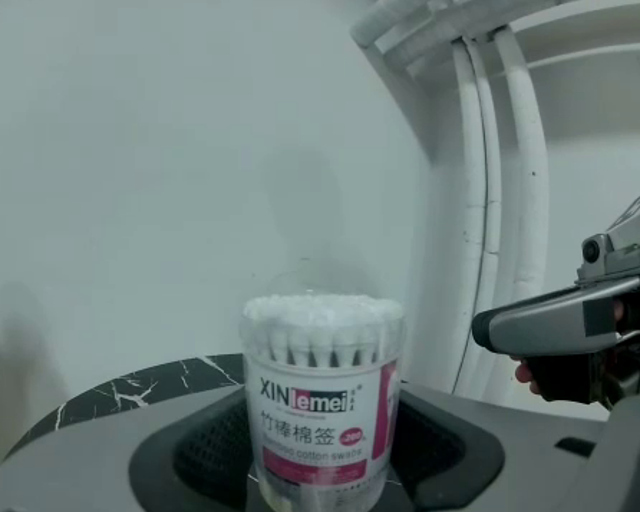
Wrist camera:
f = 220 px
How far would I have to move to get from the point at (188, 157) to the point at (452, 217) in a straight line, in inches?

about 40.6 in

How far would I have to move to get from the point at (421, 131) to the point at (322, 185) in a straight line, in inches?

about 27.7 in

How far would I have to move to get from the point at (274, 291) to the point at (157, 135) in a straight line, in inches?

about 22.0 in

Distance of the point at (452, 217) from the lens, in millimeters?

about 903 mm

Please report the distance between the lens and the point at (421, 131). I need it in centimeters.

about 99.1 cm

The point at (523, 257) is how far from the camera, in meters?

about 0.487 m

